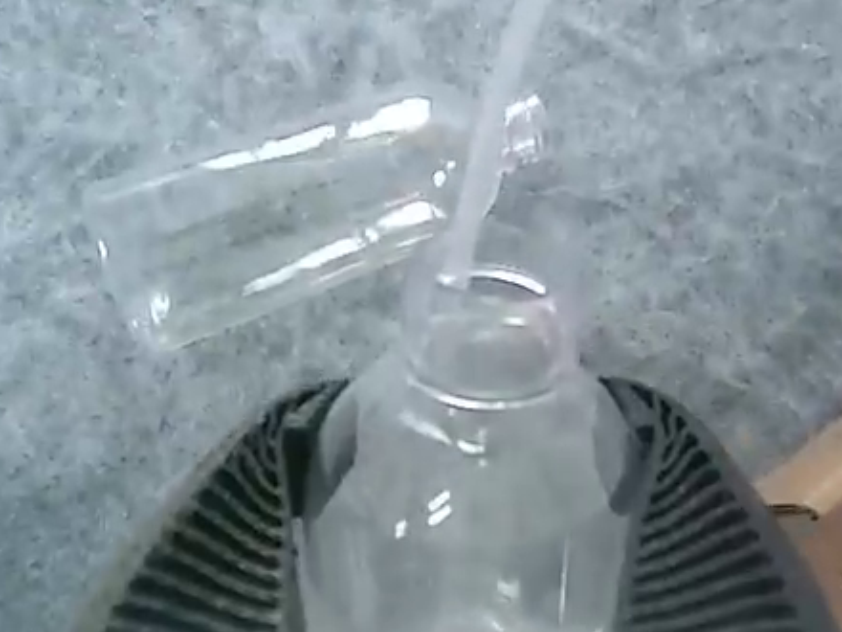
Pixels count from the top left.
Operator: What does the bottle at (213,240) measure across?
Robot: That'd be about 0.046 m.
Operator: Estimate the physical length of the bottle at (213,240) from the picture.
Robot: Around 0.097 m long.
